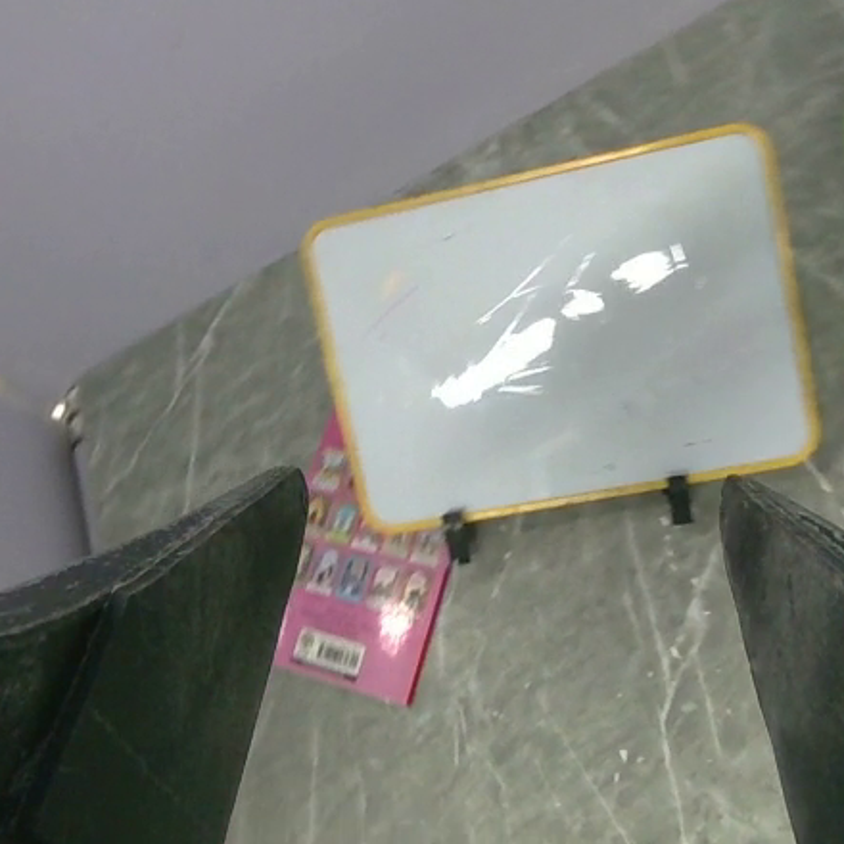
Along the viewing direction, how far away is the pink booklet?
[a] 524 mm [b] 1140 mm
a
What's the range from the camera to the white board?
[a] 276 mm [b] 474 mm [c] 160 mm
b
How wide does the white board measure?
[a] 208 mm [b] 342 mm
a
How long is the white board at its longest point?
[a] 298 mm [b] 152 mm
a
